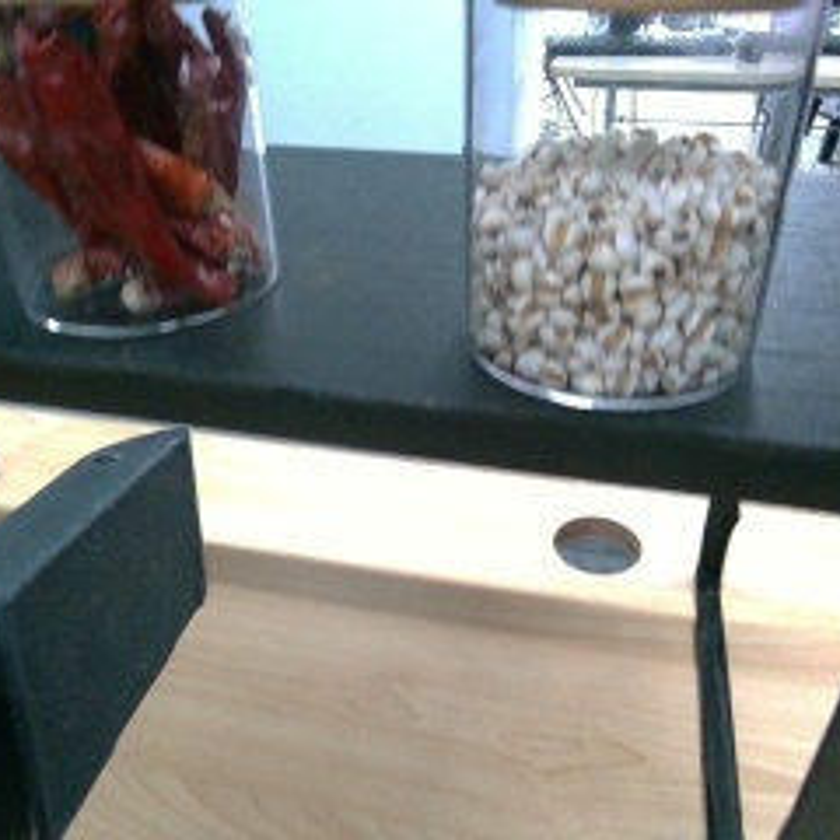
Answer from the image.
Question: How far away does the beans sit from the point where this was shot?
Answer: ~13.2 centimetres.

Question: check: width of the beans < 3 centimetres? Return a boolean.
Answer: False

